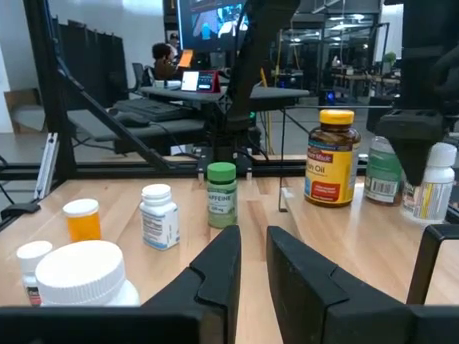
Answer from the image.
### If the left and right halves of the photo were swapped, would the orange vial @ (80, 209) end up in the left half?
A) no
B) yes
A

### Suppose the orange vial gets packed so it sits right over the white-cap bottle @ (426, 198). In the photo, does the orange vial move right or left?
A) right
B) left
A

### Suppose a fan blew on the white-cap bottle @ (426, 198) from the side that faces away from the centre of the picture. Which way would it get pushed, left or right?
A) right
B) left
B

